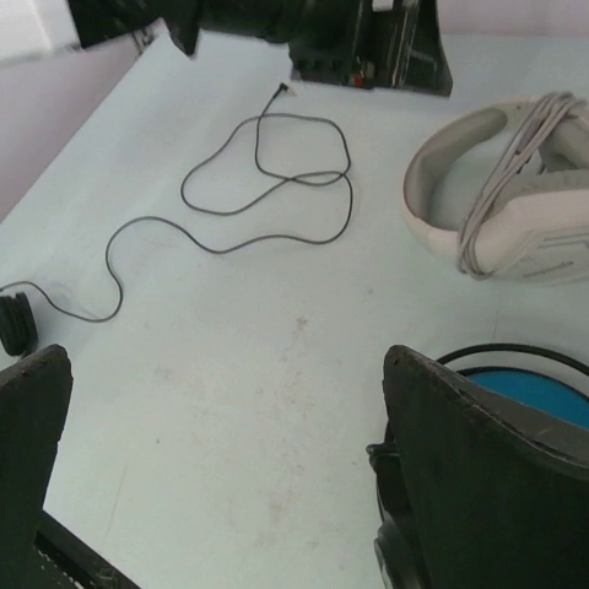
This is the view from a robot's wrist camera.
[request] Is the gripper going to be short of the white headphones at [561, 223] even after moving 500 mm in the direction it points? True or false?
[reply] false
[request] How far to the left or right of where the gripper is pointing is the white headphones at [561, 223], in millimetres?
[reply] Estimate: 239 mm right.
